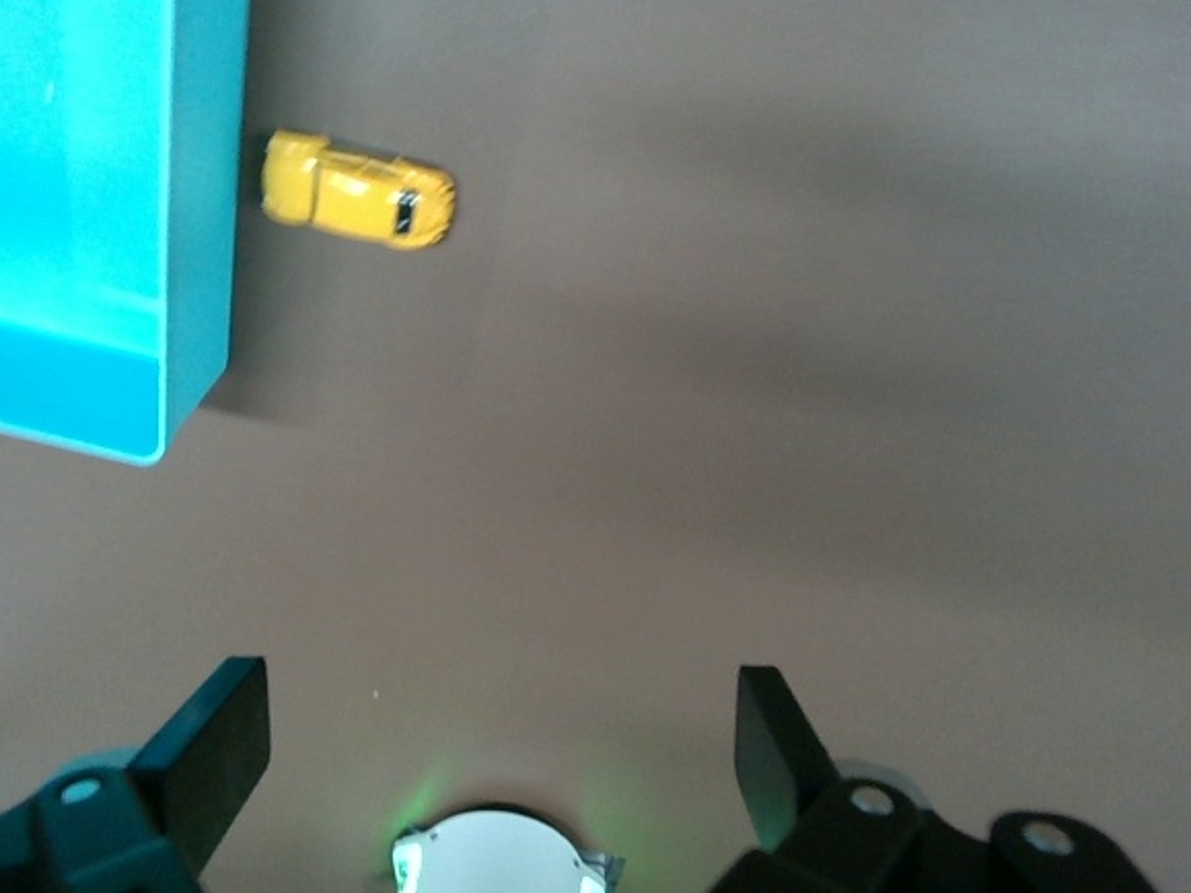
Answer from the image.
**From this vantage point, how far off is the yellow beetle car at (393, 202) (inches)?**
17.1 in.

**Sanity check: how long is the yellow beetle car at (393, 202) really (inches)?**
4.1 in.

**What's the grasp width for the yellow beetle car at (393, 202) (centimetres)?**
4.5 cm.

